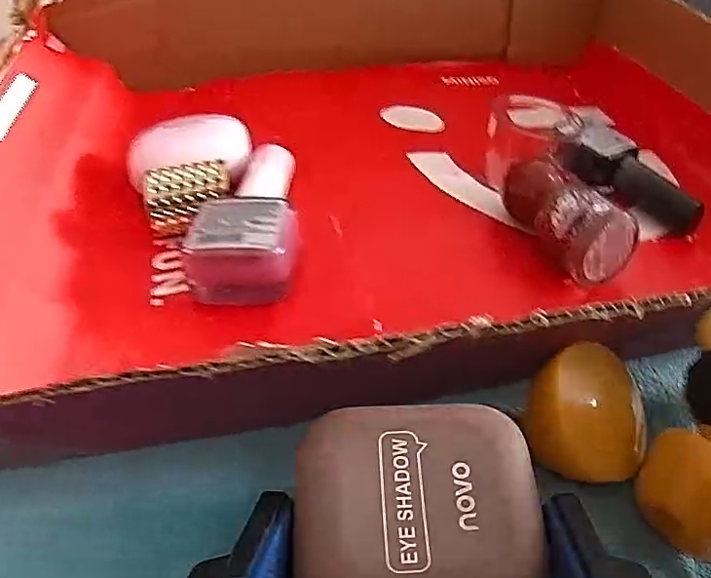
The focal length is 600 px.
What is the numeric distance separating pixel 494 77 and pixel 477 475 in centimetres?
30.4

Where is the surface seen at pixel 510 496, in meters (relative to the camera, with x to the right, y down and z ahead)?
(0.029, 0.038, 0.104)

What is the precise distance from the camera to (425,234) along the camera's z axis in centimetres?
22.0

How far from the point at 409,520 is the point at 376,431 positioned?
20 millimetres

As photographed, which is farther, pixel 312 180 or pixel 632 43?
pixel 632 43

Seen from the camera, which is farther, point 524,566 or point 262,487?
point 262,487

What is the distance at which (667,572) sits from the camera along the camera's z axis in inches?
4.83

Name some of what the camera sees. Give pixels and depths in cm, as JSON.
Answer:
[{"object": "brown eye shadow case", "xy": [417, 520], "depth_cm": 10.1}, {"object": "glitter jar", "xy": [573, 211], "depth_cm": 19.2}, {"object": "duck", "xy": [626, 431], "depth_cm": 13.5}, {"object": "white case", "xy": [188, 148], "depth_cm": 22.5}, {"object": "pink nail polish bottle", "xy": [242, 246], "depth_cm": 18.1}, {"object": "red cardboard tray", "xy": [52, 328], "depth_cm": 17.2}]

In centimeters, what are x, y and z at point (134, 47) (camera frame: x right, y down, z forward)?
(-12.9, -14.1, 31.3)

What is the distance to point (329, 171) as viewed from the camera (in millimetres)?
253

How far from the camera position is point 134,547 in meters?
0.13

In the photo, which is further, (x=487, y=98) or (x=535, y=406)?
(x=487, y=98)

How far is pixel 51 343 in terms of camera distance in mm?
169

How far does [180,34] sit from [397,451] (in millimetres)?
293

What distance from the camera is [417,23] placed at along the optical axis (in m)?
0.34

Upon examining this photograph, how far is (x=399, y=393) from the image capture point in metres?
0.15

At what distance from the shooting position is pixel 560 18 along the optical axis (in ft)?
1.15

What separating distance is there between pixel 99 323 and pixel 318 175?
111mm
